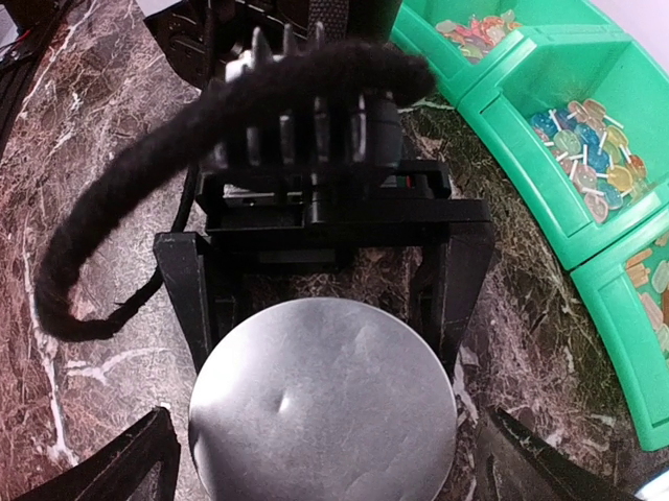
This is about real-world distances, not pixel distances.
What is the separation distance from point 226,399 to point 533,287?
179 millimetres

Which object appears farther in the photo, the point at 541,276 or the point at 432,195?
the point at 541,276

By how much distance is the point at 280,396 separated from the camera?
98 mm

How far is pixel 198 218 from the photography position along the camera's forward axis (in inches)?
8.01

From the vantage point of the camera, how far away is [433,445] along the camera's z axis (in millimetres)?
92

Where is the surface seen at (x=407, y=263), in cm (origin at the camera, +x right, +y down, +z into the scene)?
(4.5, 0.7, 19.4)

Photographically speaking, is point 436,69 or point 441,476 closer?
point 441,476

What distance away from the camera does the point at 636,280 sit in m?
0.18

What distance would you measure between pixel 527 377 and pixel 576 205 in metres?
0.10

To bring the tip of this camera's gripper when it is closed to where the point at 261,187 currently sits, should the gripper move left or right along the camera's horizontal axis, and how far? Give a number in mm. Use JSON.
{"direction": "left", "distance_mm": 25}

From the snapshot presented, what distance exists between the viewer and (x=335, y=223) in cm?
12.6

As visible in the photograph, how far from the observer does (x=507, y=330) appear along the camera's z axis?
17.9cm

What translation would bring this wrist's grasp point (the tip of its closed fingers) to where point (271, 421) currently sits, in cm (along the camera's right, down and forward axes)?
(-1.6, -0.3, 0.2)

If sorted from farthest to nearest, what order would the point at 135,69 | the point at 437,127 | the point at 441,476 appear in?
the point at 135,69
the point at 437,127
the point at 441,476

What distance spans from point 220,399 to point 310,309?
39mm

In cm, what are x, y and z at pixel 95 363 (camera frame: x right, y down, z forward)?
(-13.1, 6.5, 17.0)

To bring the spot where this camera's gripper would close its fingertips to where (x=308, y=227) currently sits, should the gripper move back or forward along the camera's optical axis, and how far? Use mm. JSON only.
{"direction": "forward", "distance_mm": 38}

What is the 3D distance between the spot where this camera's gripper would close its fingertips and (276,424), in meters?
0.01

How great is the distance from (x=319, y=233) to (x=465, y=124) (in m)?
0.16

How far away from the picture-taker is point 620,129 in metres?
0.22

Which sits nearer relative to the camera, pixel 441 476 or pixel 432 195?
pixel 441 476

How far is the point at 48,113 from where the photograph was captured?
0.813ft

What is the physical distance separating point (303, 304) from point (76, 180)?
218mm

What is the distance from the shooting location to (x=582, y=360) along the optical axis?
0.17 meters

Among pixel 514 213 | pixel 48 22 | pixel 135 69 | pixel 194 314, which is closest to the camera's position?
pixel 194 314

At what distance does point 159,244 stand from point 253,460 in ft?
0.27

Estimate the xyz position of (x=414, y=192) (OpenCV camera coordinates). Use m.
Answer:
(0.033, -0.021, 0.127)
